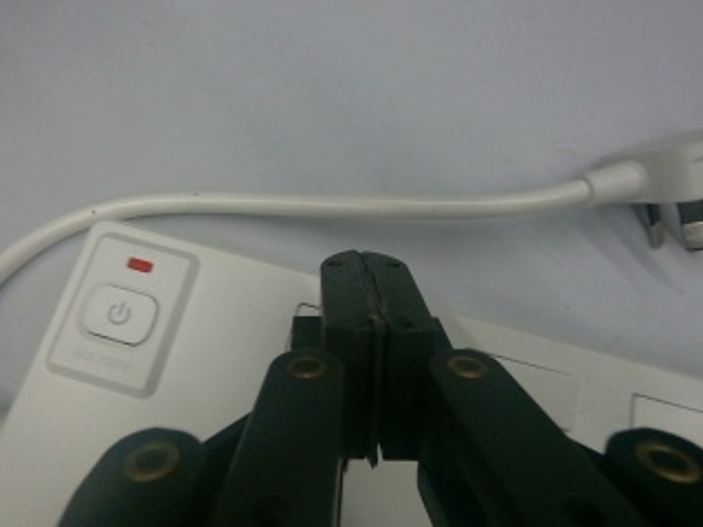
**Which horizontal direction in the frame leads the power button to the white plug?
A: left
B: right**
B

**To get the white plug to the power strip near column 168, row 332, which way does it have to go in the frame: down or up?
A: up
B: down**
B

**Looking at the gripper camera image, is the power button wider than 1 in?
A: Yes
B: No**
B

**Across the image, toward the power strip, which way does the white plug need to go? Left or right?
A: right
B: left**
B

